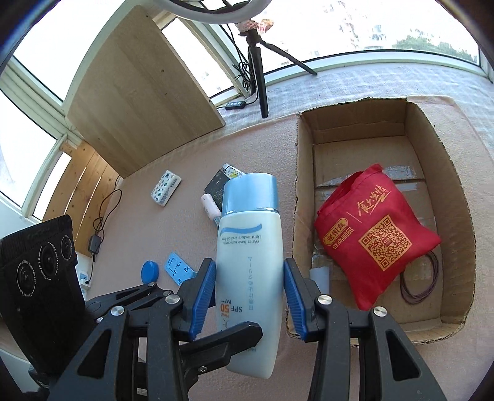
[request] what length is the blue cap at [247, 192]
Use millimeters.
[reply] 37
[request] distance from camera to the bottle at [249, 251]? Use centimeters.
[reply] 11.0
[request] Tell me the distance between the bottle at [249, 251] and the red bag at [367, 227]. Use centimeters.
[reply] 10.3
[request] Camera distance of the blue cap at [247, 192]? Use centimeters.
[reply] 12.1
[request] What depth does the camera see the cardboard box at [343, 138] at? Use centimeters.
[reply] 23.5
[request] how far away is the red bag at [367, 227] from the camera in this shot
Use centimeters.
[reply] 13.6
